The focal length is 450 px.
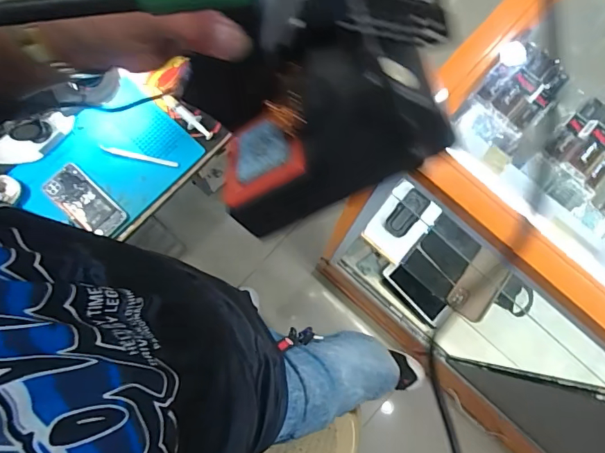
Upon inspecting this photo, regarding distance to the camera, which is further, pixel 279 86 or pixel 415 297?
pixel 415 297

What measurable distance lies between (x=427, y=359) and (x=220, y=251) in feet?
2.45

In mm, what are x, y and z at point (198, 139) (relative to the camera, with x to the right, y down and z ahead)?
(-197, -165, 862)

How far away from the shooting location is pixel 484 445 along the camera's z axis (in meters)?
1.49

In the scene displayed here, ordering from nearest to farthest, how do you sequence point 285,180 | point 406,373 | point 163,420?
point 285,180, point 163,420, point 406,373

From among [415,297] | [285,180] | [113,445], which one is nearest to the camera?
[285,180]

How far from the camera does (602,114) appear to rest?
728 mm

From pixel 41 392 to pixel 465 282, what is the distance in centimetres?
85.2

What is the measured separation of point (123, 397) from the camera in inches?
11.76

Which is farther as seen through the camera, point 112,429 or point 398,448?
point 398,448

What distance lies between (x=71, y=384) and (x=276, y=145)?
0.19 meters

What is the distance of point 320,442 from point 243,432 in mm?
576

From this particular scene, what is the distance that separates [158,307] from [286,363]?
0.30m

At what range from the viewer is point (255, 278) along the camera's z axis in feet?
5.02

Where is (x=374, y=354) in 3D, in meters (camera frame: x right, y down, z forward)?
(0.136, 0.243, 0.862)

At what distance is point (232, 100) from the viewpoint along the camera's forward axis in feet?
0.87

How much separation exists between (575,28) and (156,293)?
971 mm

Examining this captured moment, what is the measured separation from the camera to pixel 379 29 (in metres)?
0.20

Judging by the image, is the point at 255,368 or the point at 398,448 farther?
the point at 398,448

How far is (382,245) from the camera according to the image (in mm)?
952

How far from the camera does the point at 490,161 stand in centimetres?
46.4

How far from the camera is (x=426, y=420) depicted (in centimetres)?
156.3

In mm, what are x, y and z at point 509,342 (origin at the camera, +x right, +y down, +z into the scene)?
(527, 296, 1154)
